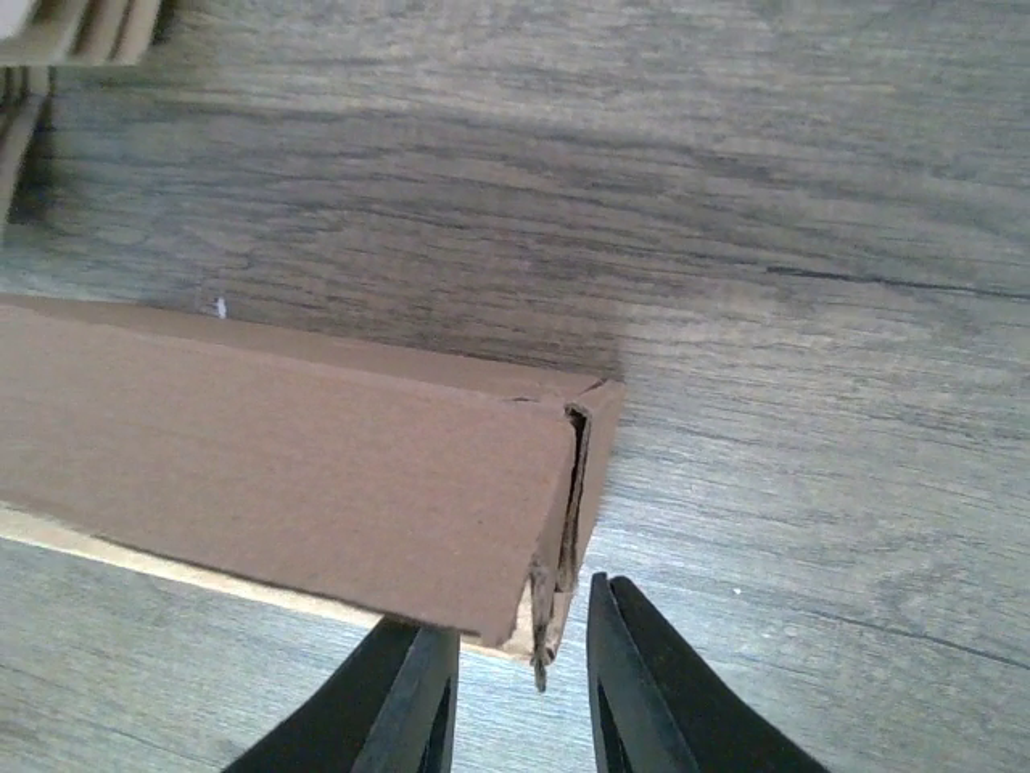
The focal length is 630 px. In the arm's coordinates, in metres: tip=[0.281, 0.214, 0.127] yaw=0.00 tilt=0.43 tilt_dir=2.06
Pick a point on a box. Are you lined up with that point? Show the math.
Box: pixel (409, 483)
Spot straight below the gripper: (595, 473)
Offset right in the picture ≈ -0.015 m
Offset up in the picture ≈ 0.020 m
Picture right, in the arm's axes = (cos(yaw), sin(yaw)) = (cos(0.00), sin(0.00)) = (1.000, 0.000)
Picture up, in the arm's axes = (-sin(yaw), cos(yaw)) = (0.000, 1.000)
Move = offset right × picture right + offset up × picture up = -0.015 × (1.000, 0.000) + 0.020 × (0.000, 1.000) = (-0.015, 0.020) m
Goal = tip + move = (0.281, 0.214) + (-0.015, 0.020) = (0.266, 0.234) m
Length of the move = √((-0.015)² + 0.020²) = 0.025 m
Lined up (within 0.02 m)? 0.025 ≥ 0.02, so no
